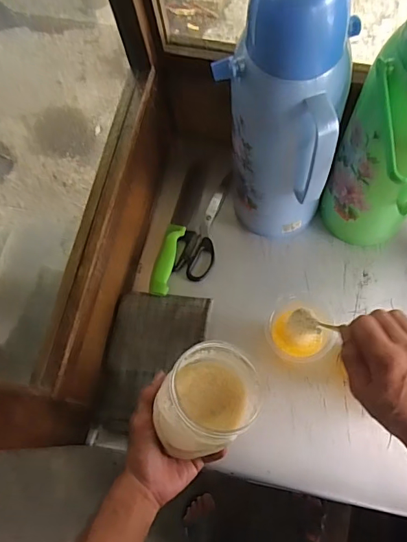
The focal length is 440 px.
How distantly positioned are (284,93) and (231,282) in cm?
31.4

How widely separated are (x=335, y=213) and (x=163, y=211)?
0.275 m

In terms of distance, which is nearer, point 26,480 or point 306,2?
point 306,2

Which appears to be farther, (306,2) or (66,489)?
(66,489)

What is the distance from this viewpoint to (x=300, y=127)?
0.482m

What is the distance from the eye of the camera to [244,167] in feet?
1.891

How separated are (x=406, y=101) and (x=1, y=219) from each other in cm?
171.3

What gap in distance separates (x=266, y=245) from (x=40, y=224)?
1.236m

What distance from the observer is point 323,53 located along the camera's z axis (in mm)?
420

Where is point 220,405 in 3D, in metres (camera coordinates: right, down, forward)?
(0.020, 0.157, 0.496)

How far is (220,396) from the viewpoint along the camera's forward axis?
1.627 feet

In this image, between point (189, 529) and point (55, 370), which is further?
point (189, 529)

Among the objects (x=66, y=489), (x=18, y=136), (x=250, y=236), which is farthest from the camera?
(x=18, y=136)

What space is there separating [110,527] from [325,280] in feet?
1.484

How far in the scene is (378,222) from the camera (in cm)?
64.0

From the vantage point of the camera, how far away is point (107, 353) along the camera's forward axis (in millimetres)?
667

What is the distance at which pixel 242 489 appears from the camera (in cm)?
131.7

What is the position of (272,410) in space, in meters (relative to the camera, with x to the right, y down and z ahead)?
(0.102, 0.205, 0.622)

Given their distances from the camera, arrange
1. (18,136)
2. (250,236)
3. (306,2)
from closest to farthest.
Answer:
1. (306,2)
2. (250,236)
3. (18,136)

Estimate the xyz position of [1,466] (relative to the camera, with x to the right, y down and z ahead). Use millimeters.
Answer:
(-664, 650, 1453)

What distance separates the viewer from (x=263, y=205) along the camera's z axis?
638 mm

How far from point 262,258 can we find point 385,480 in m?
0.371

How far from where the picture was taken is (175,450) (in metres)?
0.495
